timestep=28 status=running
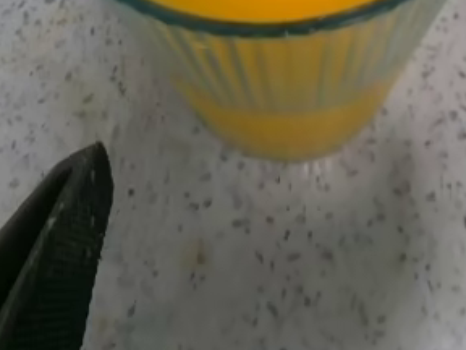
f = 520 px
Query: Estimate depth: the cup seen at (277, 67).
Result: Approx. 0.091m.
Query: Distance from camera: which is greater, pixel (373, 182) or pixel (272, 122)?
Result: Pixel (373, 182).
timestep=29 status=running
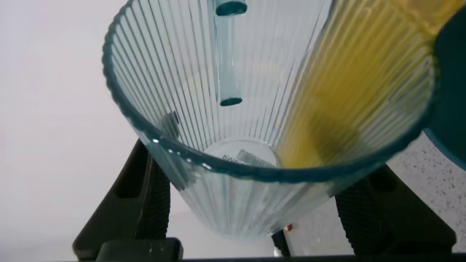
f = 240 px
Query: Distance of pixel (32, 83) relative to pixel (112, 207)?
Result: Approx. 0.495m.
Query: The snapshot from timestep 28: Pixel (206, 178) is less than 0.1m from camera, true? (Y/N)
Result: N.
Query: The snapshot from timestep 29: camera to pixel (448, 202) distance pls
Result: Approx. 0.255m.
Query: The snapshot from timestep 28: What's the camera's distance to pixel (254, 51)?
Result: Approx. 0.085m.
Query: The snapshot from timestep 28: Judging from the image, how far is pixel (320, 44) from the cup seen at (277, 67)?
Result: Approx. 0.011m.
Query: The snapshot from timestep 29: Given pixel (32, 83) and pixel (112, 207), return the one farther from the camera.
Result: Pixel (32, 83).
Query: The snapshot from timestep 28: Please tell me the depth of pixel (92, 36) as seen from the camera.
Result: Approx. 0.206m.
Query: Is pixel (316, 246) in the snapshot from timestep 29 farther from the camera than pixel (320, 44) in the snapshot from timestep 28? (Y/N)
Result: Y.
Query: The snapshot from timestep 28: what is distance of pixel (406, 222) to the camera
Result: Approx. 0.174m.
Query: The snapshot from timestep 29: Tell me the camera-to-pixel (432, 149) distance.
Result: Approx. 0.263m.
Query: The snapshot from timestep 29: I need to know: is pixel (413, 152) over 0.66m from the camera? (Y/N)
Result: N.
